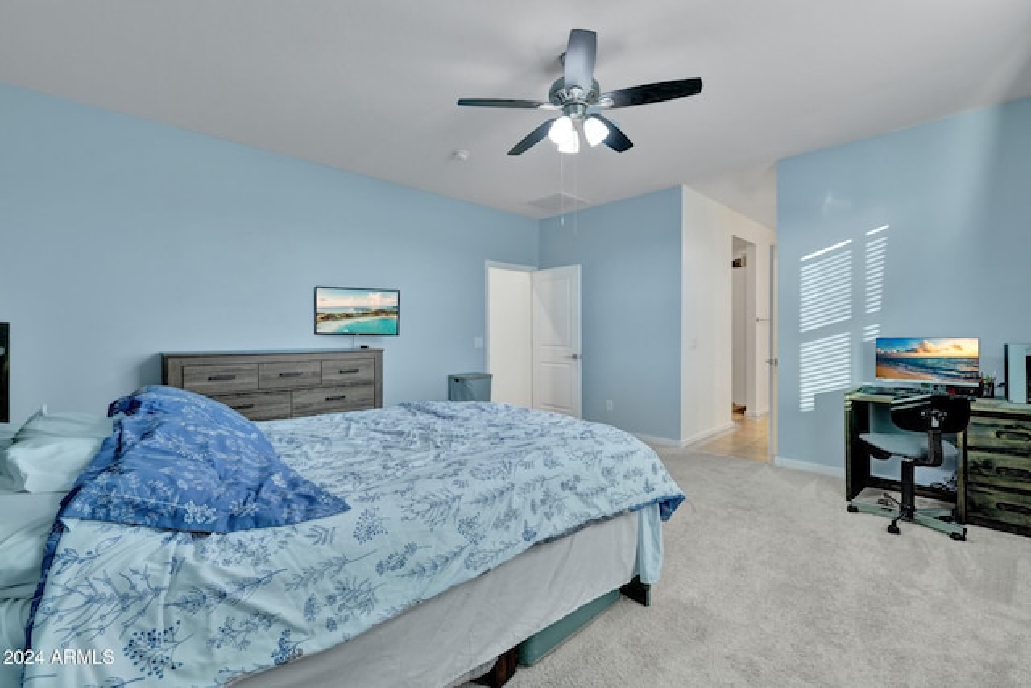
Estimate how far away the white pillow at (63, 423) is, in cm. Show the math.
Opposite edges: (21, 426), (113, 422)
Real span ≈ 30.9 cm
Span in the image = √((113 - 21)² + (426 - 422)²) = 92 px
Focal length ≈ 460 px
Distance from the camera = focal length · real span / span in the image = 460 · 30.9 / 92 = 154.5 cm
